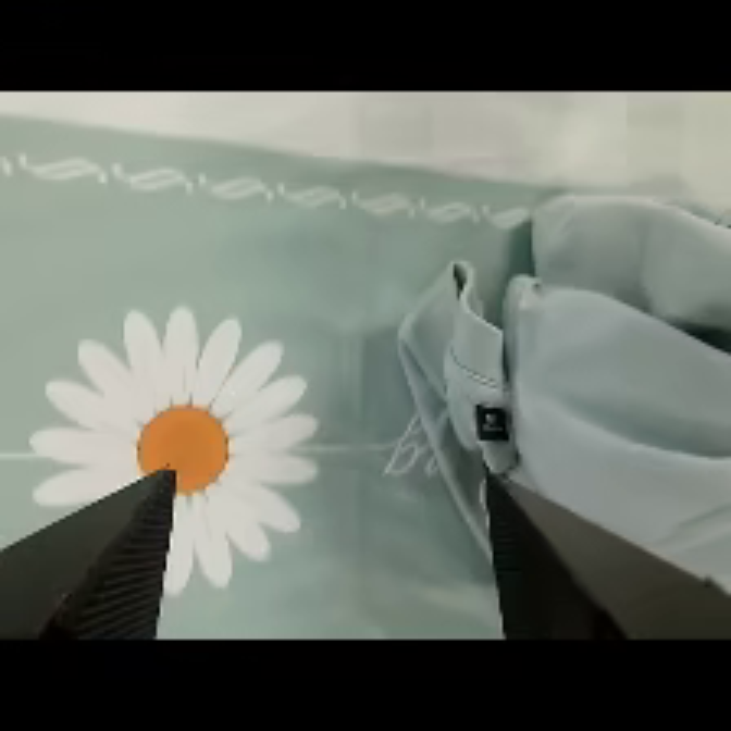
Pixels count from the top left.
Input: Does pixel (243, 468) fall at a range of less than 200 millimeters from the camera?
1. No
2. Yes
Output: 1. No
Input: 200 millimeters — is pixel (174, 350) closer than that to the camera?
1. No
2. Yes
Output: 1. No
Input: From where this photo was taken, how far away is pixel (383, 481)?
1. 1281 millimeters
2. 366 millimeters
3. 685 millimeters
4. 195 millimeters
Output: 2. 366 millimeters
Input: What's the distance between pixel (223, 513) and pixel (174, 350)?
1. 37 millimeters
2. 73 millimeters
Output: 2. 73 millimeters
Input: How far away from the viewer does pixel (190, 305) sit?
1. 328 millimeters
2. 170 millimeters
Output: 1. 328 millimeters
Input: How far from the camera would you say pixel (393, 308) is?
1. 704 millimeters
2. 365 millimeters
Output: 2. 365 millimeters
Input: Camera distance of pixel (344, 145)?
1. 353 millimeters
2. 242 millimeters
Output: 1. 353 millimeters
